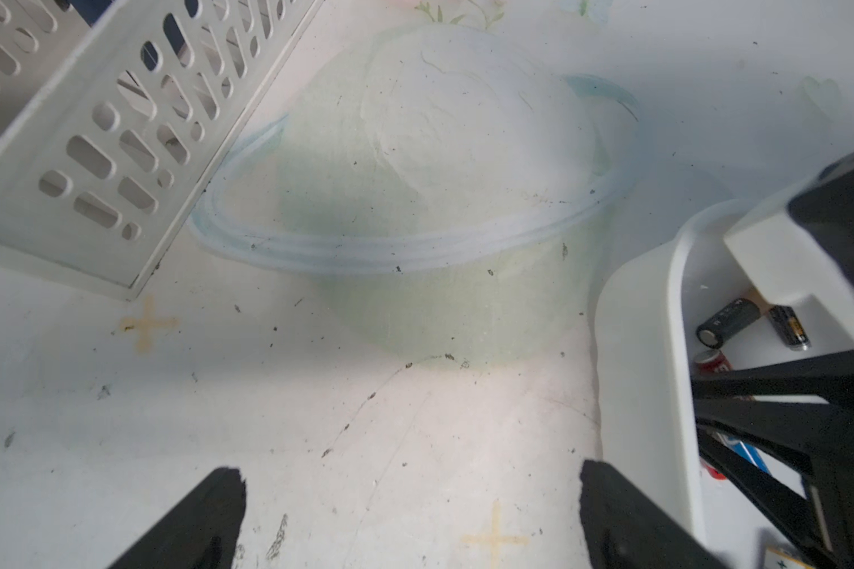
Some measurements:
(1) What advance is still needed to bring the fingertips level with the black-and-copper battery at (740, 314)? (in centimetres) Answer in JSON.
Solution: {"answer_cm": 10.9}
